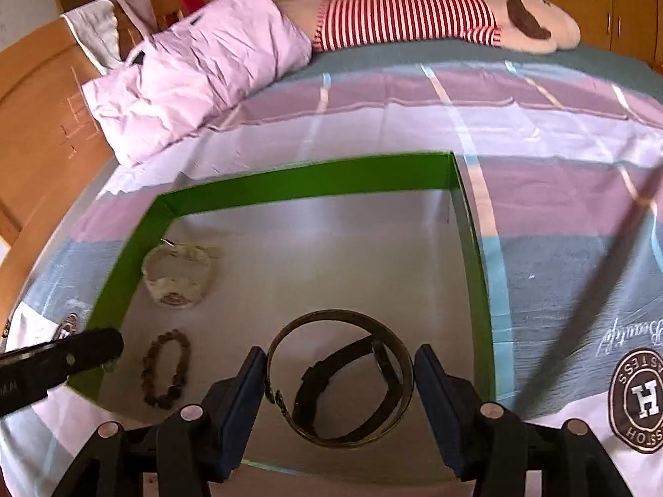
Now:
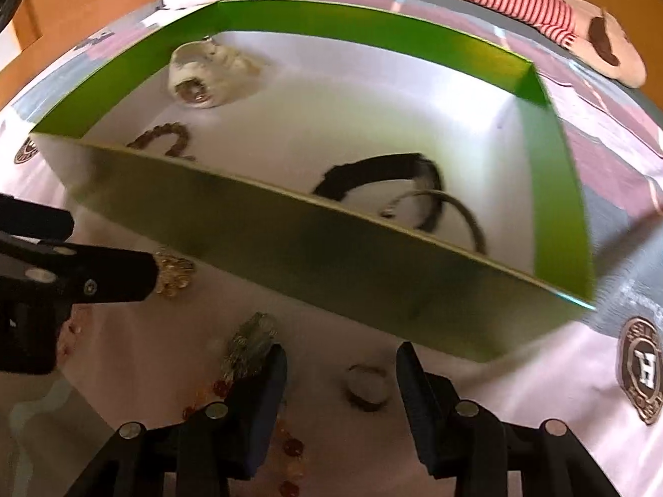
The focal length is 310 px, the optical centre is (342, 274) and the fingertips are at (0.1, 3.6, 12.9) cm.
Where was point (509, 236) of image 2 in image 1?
[460, 363]
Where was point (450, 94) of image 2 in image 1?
[390, 212]
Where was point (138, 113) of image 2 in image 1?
[139, 328]
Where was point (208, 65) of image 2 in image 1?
[177, 272]
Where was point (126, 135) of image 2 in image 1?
[137, 350]
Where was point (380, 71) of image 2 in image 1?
[322, 217]
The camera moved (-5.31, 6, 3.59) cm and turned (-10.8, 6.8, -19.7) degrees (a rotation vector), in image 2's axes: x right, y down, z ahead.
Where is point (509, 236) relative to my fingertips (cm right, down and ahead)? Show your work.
In image 1: (460, 363)
Lens distortion: too large to triangulate
Depth by eye ≈ 14.9 cm
Right of the camera ≈ 9.0 cm
Down from the camera ≈ -2.0 cm
From the fingertips = (right, down, depth) − fingertips = (9.0, -2.0, 14.9) − (0.1, 3.6, 12.9) = (8.9, -5.6, 2.0) cm
Between the fingers? no
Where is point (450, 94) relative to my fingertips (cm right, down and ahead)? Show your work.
In image 1: (390, 212)
Lens distortion: too large to triangulate
Depth by eye ≈ 20.9 cm
Right of the camera ≈ 8.7 cm
Down from the camera ≈ -14.6 cm
From the fingertips = (right, down, depth) − fingertips = (8.7, -14.6, 20.9) − (0.1, 3.6, 12.9) = (8.6, -18.2, 8.0) cm
Between the fingers? no
